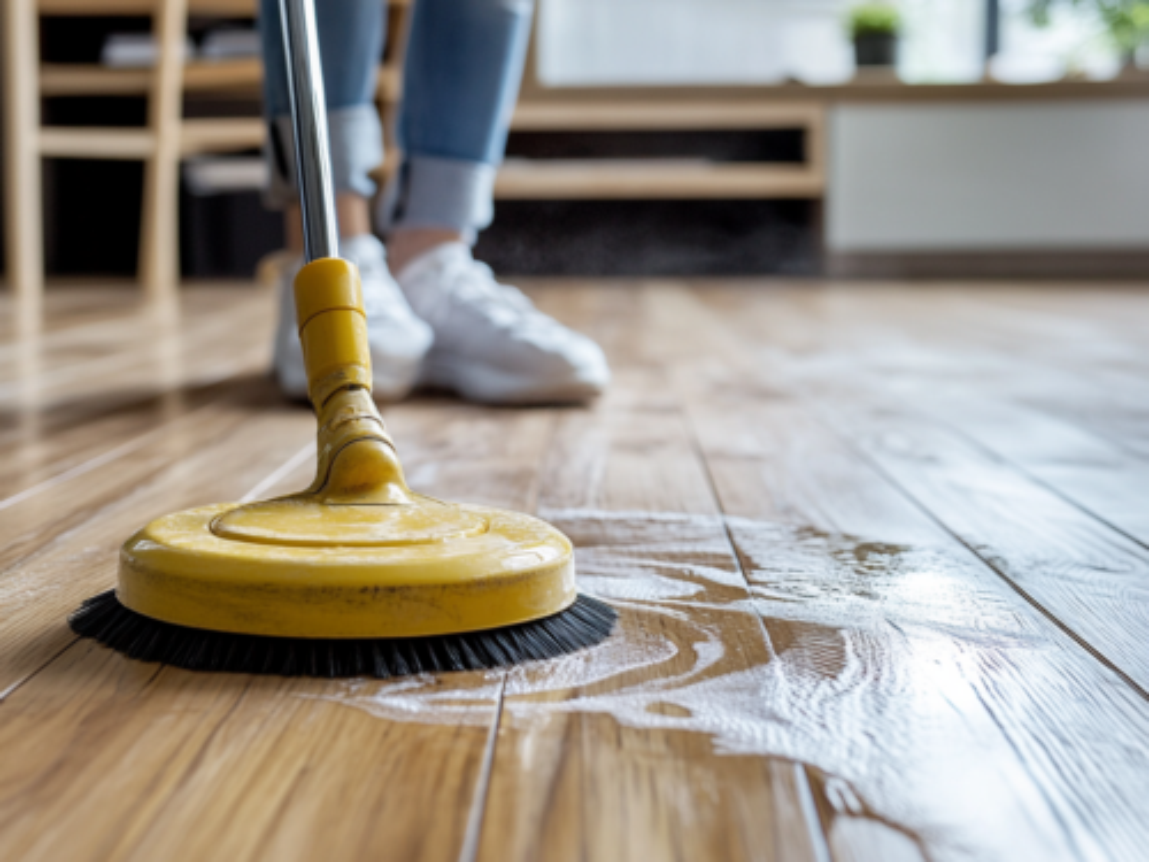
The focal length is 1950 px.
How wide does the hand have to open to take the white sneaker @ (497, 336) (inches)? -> 4.3 in
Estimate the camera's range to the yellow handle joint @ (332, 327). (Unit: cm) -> 120.3 cm
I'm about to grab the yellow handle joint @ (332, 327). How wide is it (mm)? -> 41 mm
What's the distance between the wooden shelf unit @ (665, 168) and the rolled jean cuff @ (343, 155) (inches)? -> 107.1 in
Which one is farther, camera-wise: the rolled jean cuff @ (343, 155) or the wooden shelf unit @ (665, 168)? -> the wooden shelf unit
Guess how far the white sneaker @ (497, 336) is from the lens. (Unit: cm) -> 183.5 cm
